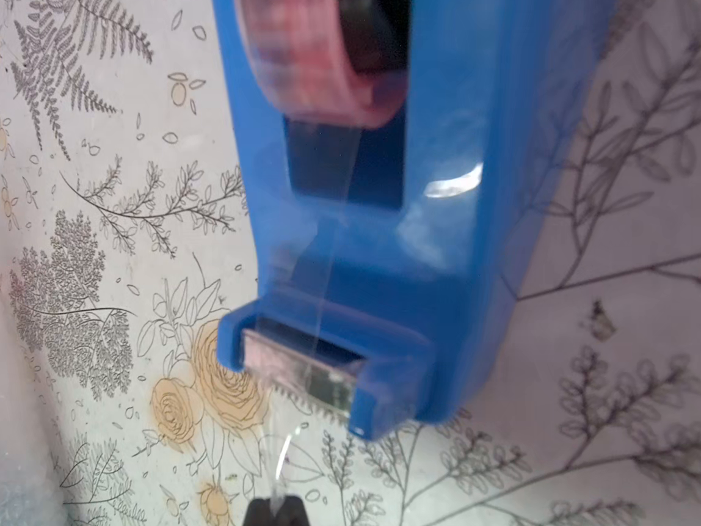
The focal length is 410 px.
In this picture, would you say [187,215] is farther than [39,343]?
No

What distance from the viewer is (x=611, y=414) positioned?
9.2 cm

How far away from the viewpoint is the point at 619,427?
0.301ft

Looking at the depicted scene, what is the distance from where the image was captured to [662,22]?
0.083 metres

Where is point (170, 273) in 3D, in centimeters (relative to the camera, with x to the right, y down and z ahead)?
(-7.1, 0.4, 15.1)

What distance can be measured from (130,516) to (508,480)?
0.598 ft

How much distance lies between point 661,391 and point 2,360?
0.924 ft

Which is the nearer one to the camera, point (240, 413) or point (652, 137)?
point (652, 137)

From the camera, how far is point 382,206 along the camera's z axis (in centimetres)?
7.2

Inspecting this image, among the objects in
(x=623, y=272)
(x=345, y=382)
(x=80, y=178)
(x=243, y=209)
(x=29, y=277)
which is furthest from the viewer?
(x=29, y=277)

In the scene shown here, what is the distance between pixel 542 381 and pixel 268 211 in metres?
0.068

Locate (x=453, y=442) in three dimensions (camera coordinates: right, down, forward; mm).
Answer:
(25, 42, 107)

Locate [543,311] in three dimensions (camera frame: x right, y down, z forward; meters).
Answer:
(0.039, 0.010, 0.095)

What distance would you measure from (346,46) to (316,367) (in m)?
0.045

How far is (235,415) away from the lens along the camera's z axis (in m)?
0.141

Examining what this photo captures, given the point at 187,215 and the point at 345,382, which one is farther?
the point at 187,215

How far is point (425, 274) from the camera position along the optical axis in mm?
73

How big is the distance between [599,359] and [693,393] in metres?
0.014

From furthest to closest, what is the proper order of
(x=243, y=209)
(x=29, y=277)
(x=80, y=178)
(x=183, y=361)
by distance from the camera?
1. (x=29, y=277)
2. (x=80, y=178)
3. (x=183, y=361)
4. (x=243, y=209)

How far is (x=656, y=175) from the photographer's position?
0.086m

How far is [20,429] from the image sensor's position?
0.197 metres

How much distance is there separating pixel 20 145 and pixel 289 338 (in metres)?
0.221

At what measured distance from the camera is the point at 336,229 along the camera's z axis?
79 mm
